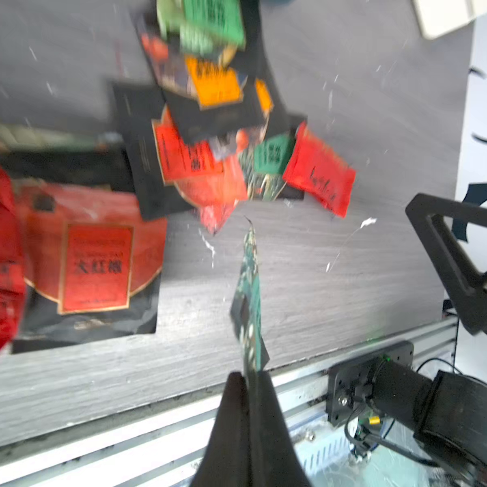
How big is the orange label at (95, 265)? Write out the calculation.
Real size ≈ 4.8 cm
Endpoints: (93, 311), (98, 224)
Size in the image = √((98 − 93)² + (311 − 224)²) = 87 px
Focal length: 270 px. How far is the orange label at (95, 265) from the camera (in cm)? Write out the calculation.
Distance from the camera = focal length × real size ÷ size in the image = 270 × 4.8 ÷ 87 = 14.9 cm
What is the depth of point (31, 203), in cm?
13.8
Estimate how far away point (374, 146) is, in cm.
35.1
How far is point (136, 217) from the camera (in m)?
0.171
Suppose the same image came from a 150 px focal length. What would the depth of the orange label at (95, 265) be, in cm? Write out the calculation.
Distance from the camera = focal length × real size ÷ size in the image = 150 × 4.8 ÷ 87 = 8.3 cm
